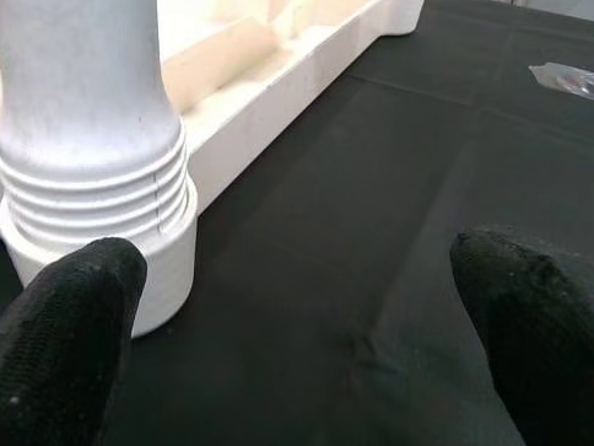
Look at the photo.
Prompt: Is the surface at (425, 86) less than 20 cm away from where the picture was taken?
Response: No.

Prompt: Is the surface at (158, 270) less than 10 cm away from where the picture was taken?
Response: No.

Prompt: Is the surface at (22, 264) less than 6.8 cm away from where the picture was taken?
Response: No.

